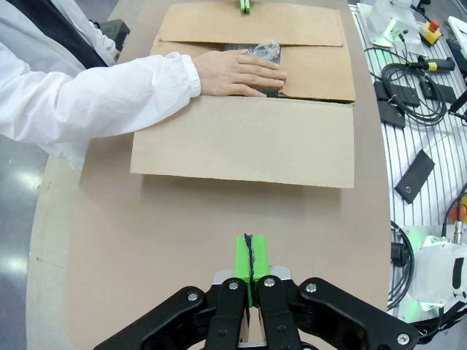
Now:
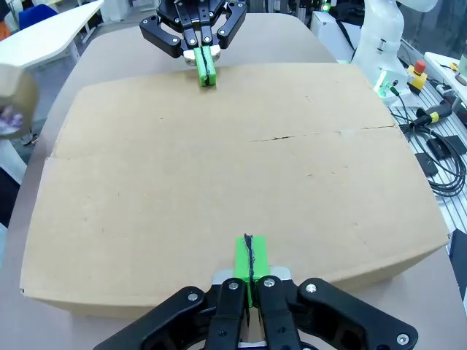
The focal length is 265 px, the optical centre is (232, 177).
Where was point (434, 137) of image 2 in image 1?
[427, 81]
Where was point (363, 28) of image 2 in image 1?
out of view
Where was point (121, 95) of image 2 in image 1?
[196, 12]
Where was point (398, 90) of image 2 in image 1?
[406, 38]
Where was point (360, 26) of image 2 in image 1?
out of view
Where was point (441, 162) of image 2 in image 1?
[427, 100]
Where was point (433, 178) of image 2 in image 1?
[414, 108]
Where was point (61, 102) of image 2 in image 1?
[146, 10]
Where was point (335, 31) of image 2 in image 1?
out of view
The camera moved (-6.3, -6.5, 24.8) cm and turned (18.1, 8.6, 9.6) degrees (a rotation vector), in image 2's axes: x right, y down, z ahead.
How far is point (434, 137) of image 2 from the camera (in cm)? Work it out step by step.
Match in image 1: (427, 81)
Lens distortion: too large to triangulate
Estimated depth ~ 55.9 cm
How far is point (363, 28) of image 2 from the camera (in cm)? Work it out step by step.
Match in image 1: out of view, so can't triangulate
Estimated depth ~ 56.0 cm
